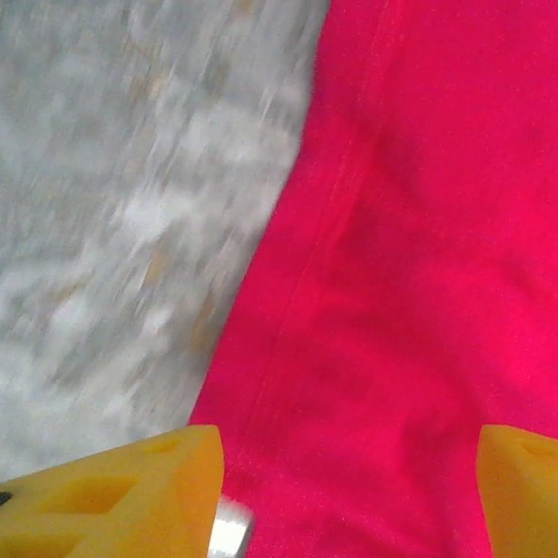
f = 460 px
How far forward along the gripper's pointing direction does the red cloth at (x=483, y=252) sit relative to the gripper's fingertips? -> 8.2 cm
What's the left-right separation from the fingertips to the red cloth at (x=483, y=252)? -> 4.8 cm right
